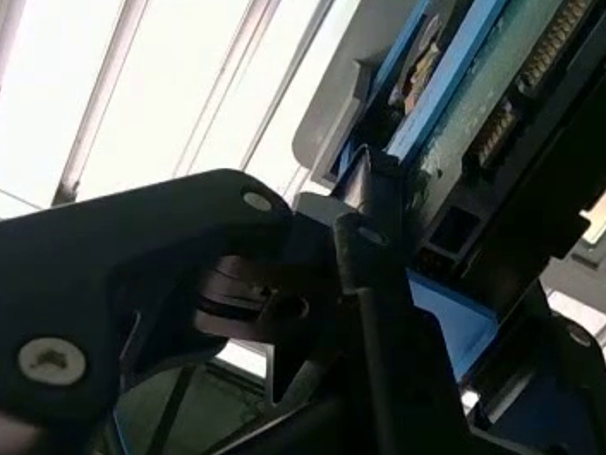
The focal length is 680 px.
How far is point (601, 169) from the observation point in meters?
0.099

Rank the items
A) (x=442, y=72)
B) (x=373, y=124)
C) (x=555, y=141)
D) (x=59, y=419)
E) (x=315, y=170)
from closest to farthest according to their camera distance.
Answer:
(x=59, y=419) < (x=555, y=141) < (x=442, y=72) < (x=373, y=124) < (x=315, y=170)

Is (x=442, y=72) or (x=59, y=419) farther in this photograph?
(x=442, y=72)

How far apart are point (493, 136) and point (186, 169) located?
0.198 m

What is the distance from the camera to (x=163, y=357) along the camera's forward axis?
10.2cm

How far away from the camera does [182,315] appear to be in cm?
10.4

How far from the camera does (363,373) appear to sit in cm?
8.3

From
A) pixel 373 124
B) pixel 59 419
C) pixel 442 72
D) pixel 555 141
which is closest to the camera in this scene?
pixel 59 419

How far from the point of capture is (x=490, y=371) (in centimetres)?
12.5

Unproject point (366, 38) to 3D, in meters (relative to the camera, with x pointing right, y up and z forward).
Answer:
(0.023, 0.067, 0.245)

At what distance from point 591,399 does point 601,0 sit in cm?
5.7

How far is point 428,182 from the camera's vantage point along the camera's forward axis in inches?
4.96

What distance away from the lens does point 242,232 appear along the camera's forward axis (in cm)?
10.3

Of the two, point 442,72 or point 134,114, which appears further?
point 134,114

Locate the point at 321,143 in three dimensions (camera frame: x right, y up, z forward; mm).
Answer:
(8, 31, 258)

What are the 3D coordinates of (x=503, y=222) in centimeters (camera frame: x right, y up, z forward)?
(3.3, 0.1, 10.8)

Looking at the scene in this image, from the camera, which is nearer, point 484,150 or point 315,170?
point 484,150

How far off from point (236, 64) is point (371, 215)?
157mm

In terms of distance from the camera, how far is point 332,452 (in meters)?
0.077

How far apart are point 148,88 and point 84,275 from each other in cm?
20.4

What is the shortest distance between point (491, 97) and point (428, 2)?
0.327 ft

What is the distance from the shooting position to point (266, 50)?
10.27 inches

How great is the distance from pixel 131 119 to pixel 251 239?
193mm
